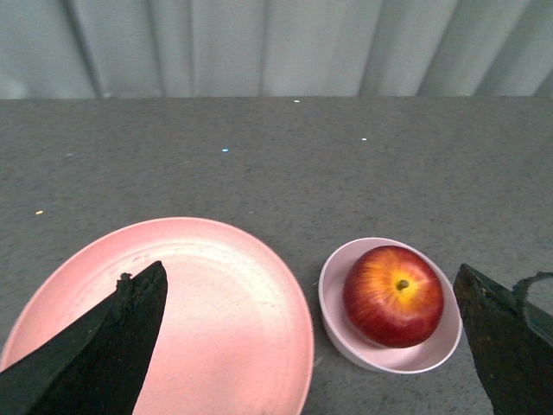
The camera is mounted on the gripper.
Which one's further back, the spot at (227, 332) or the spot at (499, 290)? the spot at (227, 332)
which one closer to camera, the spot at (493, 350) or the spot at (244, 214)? the spot at (493, 350)
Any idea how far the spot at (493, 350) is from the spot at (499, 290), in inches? approx. 0.6 inches
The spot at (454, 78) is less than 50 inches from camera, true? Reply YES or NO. YES
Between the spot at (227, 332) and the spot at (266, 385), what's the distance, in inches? approx. 2.1 inches
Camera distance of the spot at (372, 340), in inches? approx. 10.7 inches
